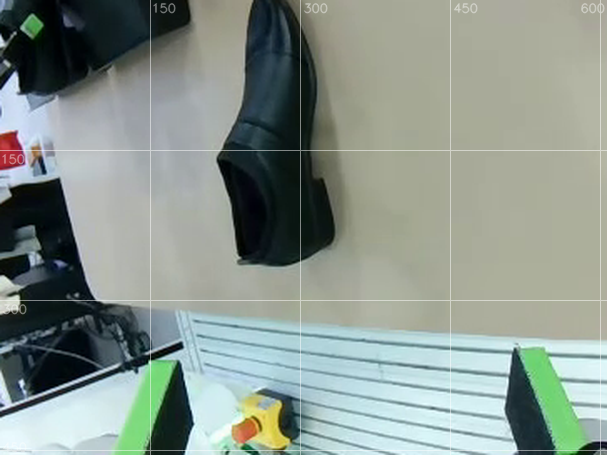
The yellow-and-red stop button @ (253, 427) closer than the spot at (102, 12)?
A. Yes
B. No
B.
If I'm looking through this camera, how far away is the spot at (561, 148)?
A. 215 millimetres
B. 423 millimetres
B.
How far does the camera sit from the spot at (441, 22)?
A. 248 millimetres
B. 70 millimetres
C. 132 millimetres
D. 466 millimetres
D.
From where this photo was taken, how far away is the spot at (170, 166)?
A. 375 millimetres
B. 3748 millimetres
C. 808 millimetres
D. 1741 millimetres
C.
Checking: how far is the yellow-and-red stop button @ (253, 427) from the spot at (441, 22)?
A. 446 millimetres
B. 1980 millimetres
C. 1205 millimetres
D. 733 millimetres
D.
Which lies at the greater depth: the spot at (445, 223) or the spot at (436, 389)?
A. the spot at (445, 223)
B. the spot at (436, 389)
B.
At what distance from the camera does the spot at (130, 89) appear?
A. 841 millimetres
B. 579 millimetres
A.
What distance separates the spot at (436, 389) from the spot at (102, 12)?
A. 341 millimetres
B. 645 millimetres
B.
